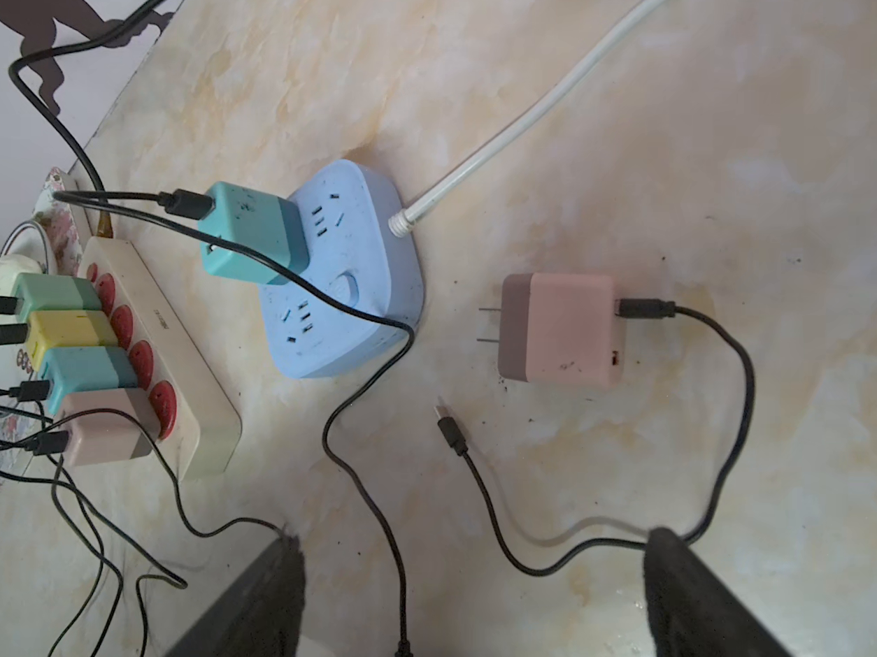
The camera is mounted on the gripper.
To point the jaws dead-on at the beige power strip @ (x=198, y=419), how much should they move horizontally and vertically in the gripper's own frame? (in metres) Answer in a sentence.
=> It's 0.182 m to the left and 0.119 m down in the gripper's frame.
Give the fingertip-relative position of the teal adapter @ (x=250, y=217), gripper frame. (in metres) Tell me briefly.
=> 0.114 m to the left, 0.014 m up and 0.165 m forward.
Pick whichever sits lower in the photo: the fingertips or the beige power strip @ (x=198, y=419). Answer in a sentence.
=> In the photo, the fingertips appear lower than the beige power strip @ (x=198, y=419).
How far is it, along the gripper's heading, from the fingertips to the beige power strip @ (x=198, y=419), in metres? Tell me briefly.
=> Something like 0.179 m.
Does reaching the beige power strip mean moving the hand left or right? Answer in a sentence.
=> That's left.
